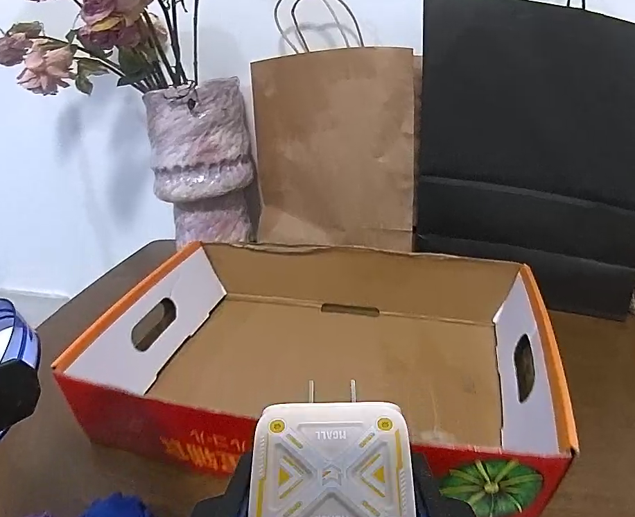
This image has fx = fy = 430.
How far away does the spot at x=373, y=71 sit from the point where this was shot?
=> 44 centimetres
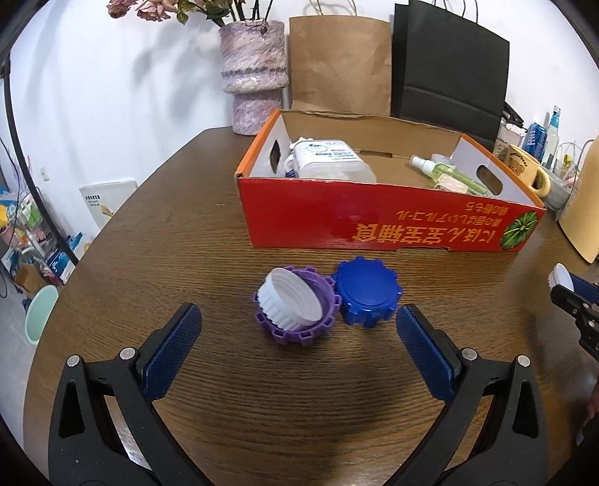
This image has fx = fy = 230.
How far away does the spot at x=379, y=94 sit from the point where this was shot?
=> 37 centimetres
